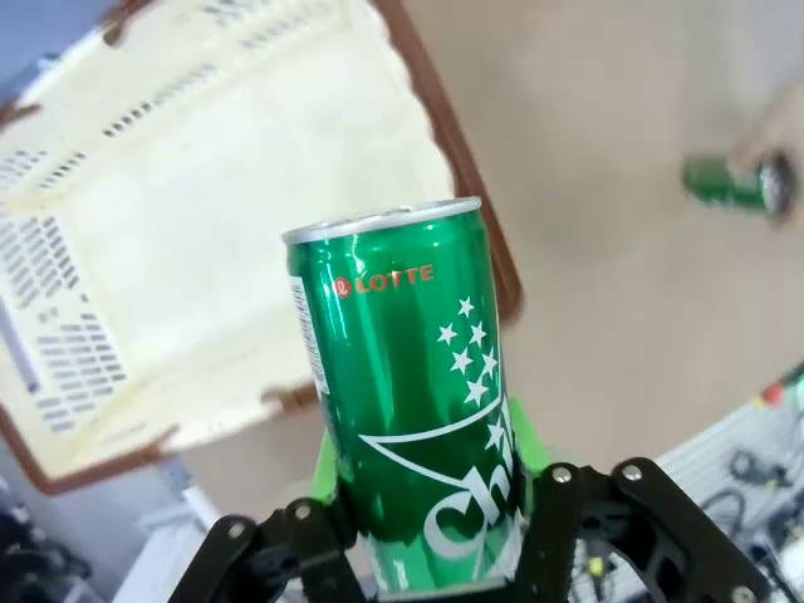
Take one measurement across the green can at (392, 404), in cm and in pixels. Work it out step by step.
Actual span ≈ 4.7 cm
Edge pixels: (326, 416), (504, 385)
Span in pixels = √((504 − 326)² + (416 − 385)²) = 181 px
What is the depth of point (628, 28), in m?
0.364
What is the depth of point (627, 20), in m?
0.362
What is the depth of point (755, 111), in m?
0.384
